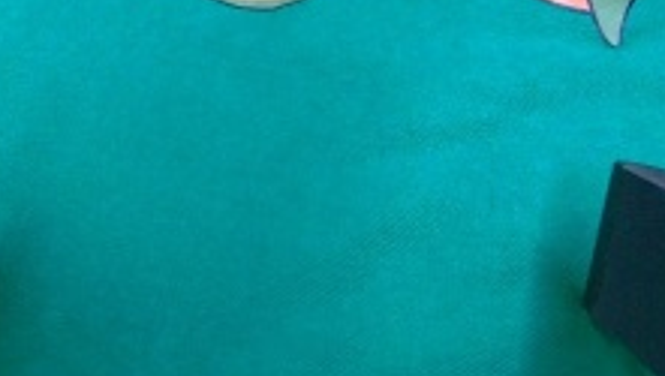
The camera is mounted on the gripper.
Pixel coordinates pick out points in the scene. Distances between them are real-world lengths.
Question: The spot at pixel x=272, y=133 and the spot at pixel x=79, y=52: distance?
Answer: Close to 1.4 inches.

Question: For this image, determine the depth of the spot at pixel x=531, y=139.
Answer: It's 4.5 inches away.

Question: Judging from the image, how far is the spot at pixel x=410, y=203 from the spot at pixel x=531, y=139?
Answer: I'd say 0.9 inches.

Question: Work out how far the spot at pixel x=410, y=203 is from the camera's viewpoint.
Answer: Roughly 4.2 inches.

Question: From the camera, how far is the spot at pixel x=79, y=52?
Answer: Close to 4.2 inches.

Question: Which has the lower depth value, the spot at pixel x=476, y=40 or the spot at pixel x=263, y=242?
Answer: The spot at pixel x=263, y=242, by the look of it.

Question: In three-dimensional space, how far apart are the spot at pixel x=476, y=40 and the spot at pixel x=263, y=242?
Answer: approx 2.1 inches

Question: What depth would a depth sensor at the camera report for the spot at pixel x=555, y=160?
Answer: 4.5 inches or so.

